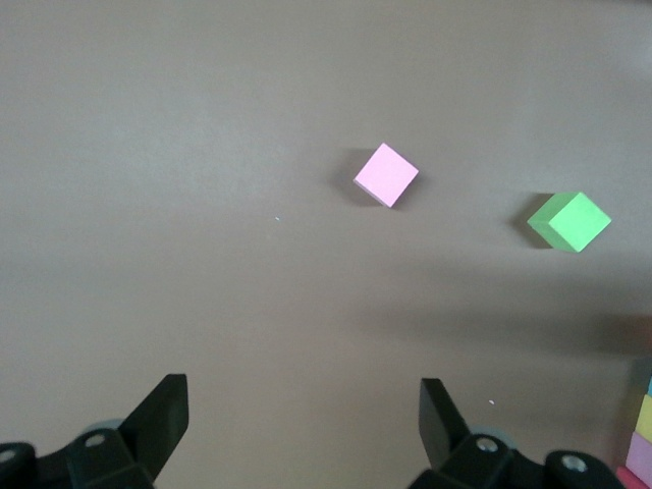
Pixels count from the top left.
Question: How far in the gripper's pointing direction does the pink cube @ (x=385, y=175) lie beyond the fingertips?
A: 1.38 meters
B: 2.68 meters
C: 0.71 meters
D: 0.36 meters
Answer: D

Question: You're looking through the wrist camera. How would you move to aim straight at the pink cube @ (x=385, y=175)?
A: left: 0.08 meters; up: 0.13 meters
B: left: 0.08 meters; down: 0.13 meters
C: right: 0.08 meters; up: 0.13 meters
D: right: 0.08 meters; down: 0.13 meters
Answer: C

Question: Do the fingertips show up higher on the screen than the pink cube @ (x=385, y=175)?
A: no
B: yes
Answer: A

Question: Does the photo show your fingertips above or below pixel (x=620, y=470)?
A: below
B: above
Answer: B

